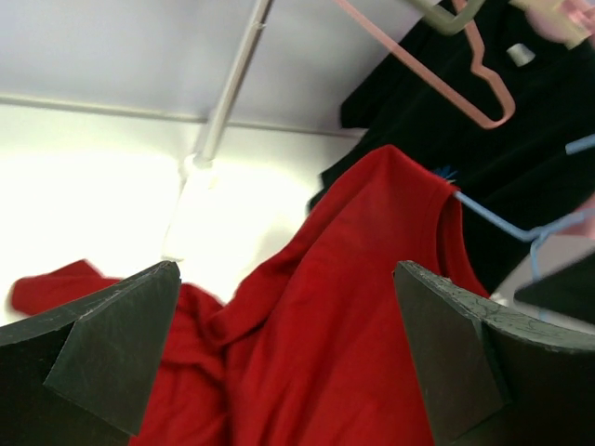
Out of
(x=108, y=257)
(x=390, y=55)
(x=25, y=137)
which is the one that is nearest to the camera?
(x=108, y=257)

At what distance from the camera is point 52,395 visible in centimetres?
7.5

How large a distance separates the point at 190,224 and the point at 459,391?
44.2cm

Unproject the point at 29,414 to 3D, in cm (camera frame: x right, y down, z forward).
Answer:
(-5.2, 3.6, 7.0)

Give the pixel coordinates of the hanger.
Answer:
(497, 216)

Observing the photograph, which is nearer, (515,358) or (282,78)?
(515,358)

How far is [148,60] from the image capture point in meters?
0.594

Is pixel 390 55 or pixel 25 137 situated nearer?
pixel 25 137

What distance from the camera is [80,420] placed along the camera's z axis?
84 millimetres

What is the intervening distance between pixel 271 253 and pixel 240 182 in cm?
15.0

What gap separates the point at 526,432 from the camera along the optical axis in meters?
0.069

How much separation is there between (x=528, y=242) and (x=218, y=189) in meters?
0.442

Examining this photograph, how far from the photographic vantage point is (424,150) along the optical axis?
0.604m

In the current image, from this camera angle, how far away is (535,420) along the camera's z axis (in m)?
0.065

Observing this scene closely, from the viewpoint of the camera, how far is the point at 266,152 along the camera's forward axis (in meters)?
0.715

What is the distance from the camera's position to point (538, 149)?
1.433ft

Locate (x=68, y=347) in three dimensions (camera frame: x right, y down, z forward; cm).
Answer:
(-5.1, 2.6, 7.9)

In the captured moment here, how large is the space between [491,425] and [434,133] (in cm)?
57.9
